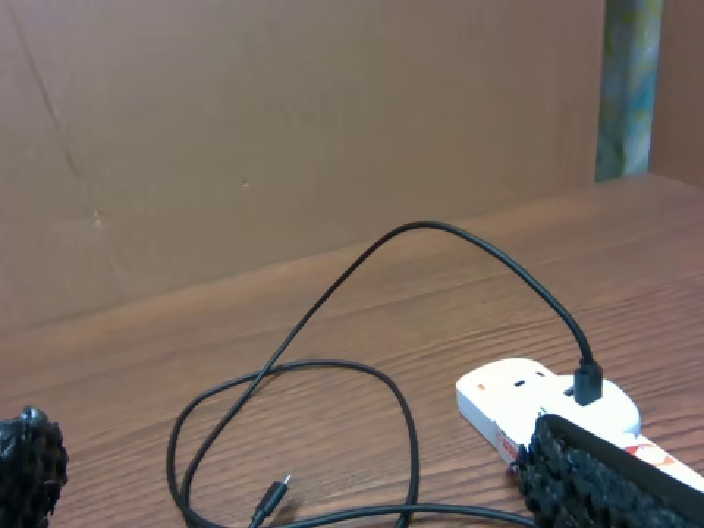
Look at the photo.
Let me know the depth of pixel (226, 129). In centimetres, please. Approx. 56 centimetres
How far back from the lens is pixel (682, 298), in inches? Approx. 17 inches
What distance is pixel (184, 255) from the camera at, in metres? Approx. 0.60 metres
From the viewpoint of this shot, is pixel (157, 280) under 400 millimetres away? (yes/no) No
